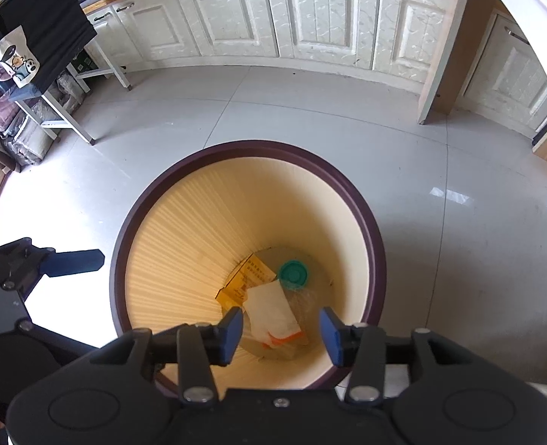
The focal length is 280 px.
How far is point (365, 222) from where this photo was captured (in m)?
0.214

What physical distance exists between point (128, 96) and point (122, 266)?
1.233 meters

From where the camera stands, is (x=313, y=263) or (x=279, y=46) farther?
(x=279, y=46)

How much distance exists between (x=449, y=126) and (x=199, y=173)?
35.63 inches

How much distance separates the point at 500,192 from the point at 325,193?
2.662ft

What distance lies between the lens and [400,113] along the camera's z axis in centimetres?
84.9

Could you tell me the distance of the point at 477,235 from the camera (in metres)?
0.664

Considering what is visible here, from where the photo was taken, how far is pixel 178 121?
3.259 feet

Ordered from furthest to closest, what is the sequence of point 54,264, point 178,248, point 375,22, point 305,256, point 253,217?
point 375,22, point 305,256, point 253,217, point 178,248, point 54,264

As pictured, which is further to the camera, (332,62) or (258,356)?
(332,62)

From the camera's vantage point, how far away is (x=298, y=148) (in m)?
0.253

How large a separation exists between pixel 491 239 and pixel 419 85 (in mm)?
582

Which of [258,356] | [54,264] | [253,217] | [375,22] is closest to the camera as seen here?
[54,264]

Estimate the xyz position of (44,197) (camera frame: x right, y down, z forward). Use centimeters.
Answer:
(-110.9, -14.8, 103.2)

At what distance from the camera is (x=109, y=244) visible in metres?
0.854

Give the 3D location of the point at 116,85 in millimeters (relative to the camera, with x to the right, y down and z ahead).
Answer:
(-840, -747, 1211)

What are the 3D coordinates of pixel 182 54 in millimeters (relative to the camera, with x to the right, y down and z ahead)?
(-404, -751, 1047)

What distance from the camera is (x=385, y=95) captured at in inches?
34.89

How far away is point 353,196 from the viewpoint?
224 millimetres

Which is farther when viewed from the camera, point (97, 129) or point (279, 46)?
point (97, 129)

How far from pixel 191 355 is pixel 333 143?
84.7 centimetres

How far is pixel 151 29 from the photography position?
0.915 meters

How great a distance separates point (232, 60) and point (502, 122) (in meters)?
1.098
